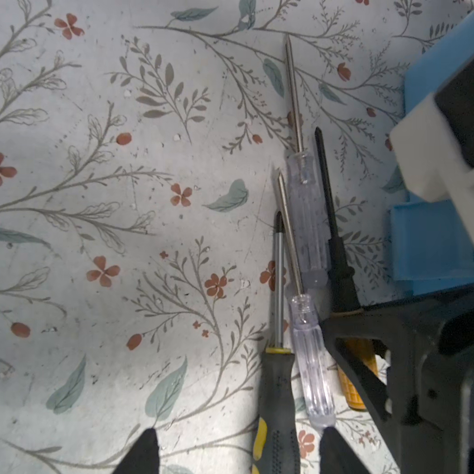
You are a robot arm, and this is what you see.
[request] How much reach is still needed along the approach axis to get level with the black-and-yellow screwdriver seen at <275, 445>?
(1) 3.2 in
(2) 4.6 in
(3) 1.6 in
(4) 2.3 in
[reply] (3) 1.6 in
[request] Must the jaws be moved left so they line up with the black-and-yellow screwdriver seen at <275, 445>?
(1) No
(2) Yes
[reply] (1) No
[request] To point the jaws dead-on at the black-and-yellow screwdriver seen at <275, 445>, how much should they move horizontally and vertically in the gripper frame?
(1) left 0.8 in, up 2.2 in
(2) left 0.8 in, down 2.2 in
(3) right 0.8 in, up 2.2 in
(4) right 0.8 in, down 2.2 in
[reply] (4) right 0.8 in, down 2.2 in
